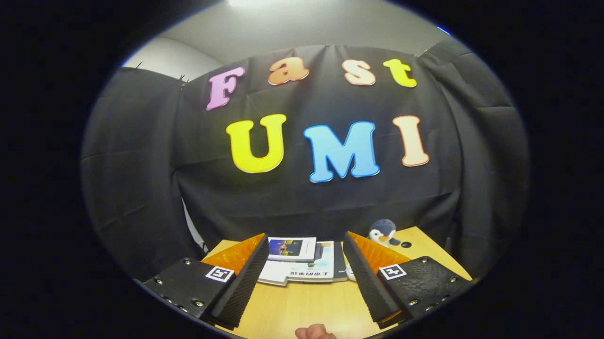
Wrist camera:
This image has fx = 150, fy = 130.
Operator: Please tell me the depth of point (409,215) as seen from the camera. Use cm. Number only.
Robot: 70.8
Operator: Please tell me the depth of the small penguin plush located at (383,231) as seen from the camera. Use cm. Number only.
Robot: 46.0
Operator: Please tell me the depth of point (249,92) as seen from the camera. Use cm. Number only.
Robot: 74.4
Operator: Please tell me the depth of point (390,204) as seen from the camera. Use cm. Number only.
Robot: 71.8
